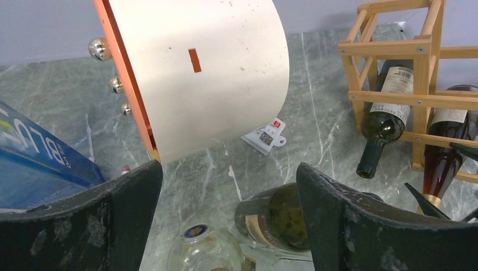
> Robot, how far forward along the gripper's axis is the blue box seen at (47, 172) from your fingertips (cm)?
3 cm.
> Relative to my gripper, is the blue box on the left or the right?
Left.
